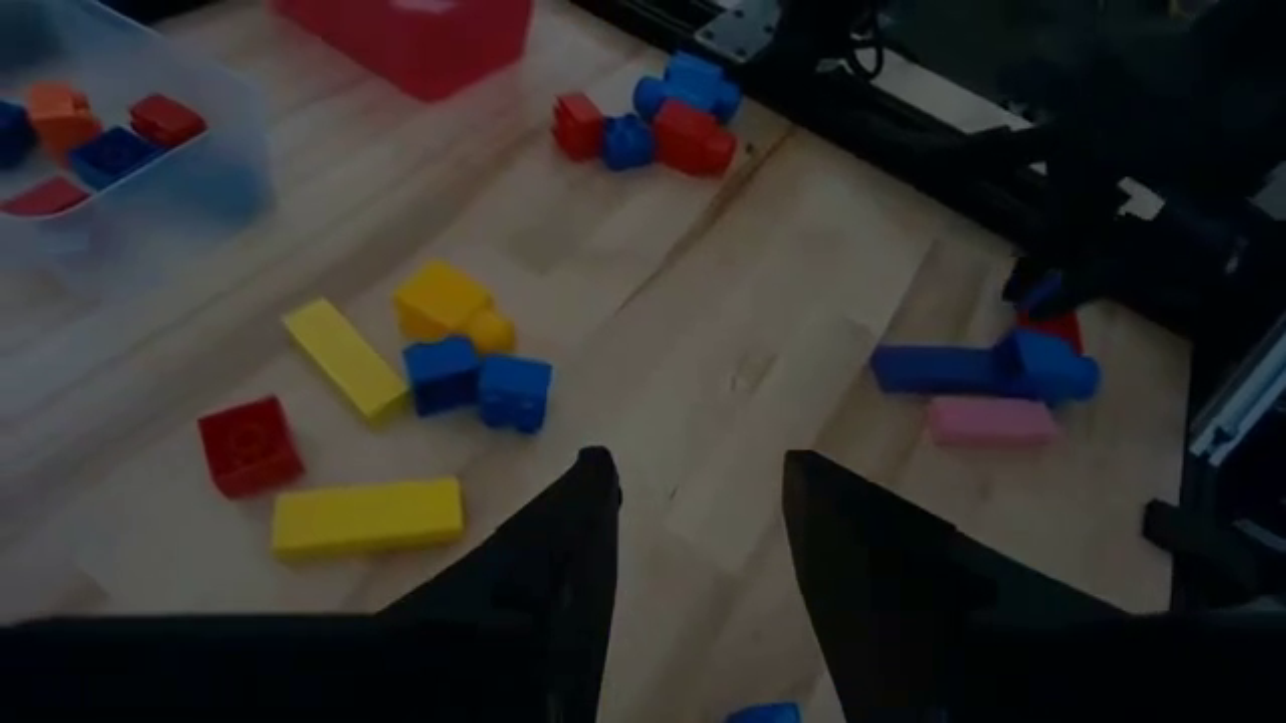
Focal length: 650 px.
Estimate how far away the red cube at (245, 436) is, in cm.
27.9
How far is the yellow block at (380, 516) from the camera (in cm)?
25.7
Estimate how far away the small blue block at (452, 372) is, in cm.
28.4
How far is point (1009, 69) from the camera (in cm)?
32.6
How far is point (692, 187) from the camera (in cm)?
45.4
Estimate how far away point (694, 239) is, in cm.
42.5
